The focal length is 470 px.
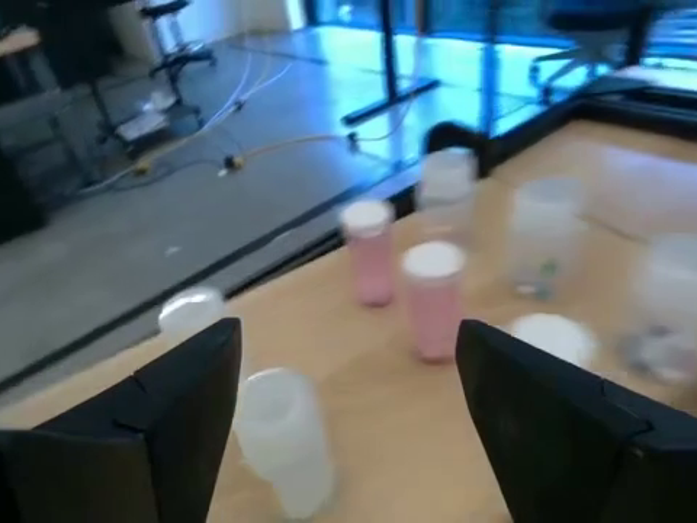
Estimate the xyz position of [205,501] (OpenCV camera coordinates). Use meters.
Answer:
(-0.026, 0.043, 0.081)

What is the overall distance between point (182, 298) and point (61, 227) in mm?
2556

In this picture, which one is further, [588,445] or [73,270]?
[73,270]

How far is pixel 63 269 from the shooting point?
201.6cm

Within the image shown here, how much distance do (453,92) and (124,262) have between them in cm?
228.5

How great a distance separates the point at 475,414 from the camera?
9.9cm

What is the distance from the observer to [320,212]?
2.131 metres

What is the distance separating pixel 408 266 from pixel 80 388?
0.198m

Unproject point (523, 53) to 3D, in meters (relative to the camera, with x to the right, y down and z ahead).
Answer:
(1.187, -1.427, 3.330)

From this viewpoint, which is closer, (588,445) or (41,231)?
(588,445)

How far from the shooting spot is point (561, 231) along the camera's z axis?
0.809ft

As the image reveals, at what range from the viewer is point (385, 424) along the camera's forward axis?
0.222m

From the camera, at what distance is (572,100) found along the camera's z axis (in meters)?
0.552

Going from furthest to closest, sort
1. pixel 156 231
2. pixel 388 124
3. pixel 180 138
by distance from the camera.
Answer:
pixel 180 138, pixel 388 124, pixel 156 231

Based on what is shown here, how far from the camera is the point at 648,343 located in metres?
0.227

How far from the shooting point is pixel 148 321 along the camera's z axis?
1.671 m

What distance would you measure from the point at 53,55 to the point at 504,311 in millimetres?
3285

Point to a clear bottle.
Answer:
[279,427]
